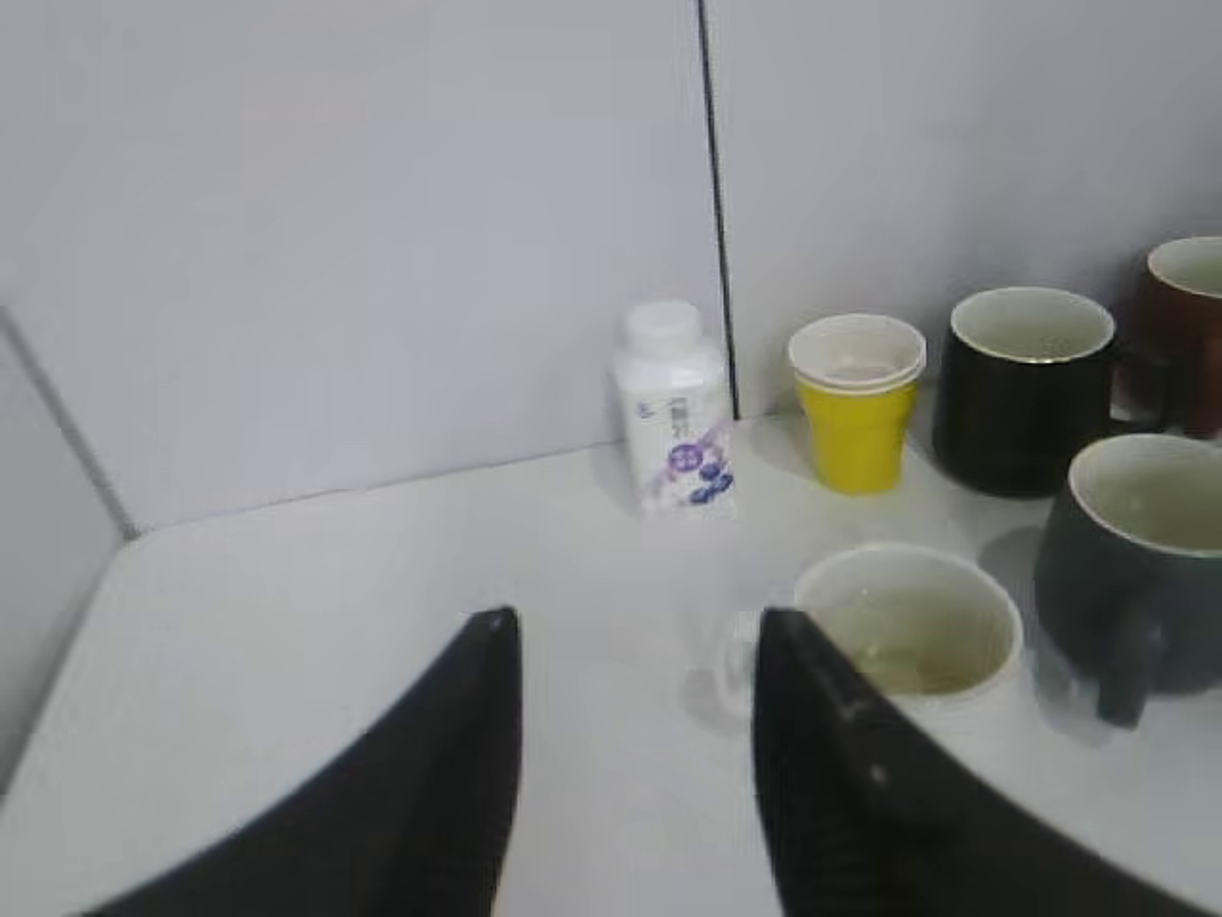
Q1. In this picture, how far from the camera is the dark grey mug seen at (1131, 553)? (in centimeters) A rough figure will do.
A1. around 37cm

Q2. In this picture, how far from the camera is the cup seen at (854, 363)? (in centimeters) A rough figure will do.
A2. around 53cm

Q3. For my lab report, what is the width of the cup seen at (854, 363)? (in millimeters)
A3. around 58mm

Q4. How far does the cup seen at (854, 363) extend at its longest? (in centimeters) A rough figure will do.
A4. around 10cm

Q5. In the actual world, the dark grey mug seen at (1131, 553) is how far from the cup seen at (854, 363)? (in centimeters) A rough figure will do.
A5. around 19cm

